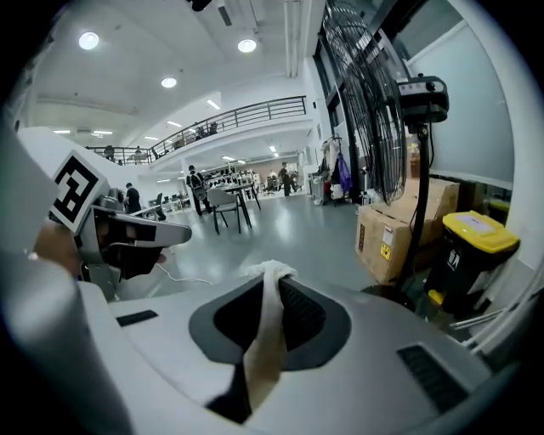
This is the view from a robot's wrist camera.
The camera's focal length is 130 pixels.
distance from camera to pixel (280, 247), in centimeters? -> Roughly 147.7 centimeters from the viewpoint.
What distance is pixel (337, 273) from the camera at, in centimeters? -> 94.3 centimeters, roughly.
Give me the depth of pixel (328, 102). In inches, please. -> Around 106.2 inches.
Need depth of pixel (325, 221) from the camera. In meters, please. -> The depth is 2.007 meters.
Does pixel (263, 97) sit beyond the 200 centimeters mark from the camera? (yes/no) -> Yes
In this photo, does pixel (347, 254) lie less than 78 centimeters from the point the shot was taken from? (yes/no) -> No
